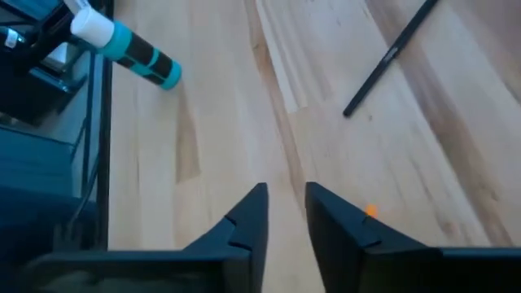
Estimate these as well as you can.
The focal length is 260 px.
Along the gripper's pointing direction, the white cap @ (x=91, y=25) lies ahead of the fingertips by 5.7 in.
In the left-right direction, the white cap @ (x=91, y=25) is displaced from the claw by 6.2 in to the left.
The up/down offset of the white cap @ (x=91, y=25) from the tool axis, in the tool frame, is 2.9 in up.
